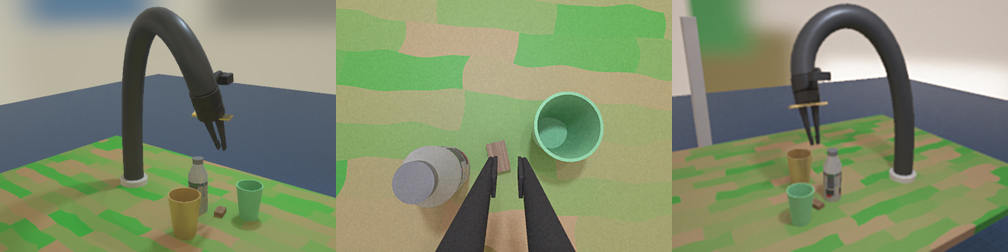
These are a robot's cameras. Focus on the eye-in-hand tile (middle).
Operator: Estimate the sideways and vertical offset of the bottle from the gripper's line of sight. I need it in metres. Return JSON. Count left and down as positive.
Robot: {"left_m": 0.059, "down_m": 0.022}
Operator: Give the horizontal offset in the image from the fingertips to the block. I need it in metres. Return JSON. Count left as positive.
Robot: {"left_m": 0.009}
Operator: Is the block still farther away than 0.2 meters along the line the tool tip is pointing? Return JSON.
Robot: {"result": false}
